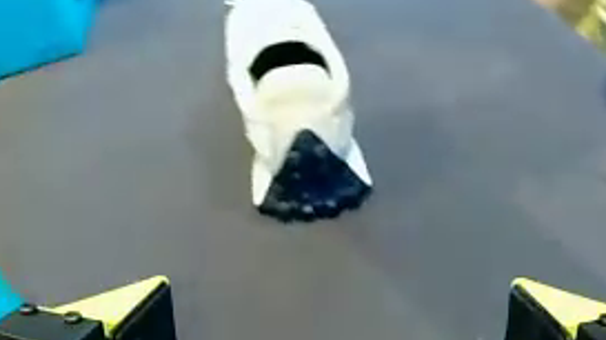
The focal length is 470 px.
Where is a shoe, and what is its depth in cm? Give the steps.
Location: (294, 110)
Endpoints: (240, 114), (349, 91)
Size in pixels = √((349 − 240)² + (114 − 91)²) = 111 px
Actual size ≈ 8.1 cm
Distance = focal length × actual size / size in pixels = 470 × 8.1 / 111 = 34.3 cm
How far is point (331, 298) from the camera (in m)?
0.306
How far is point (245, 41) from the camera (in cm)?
38.5
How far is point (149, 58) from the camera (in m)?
0.563
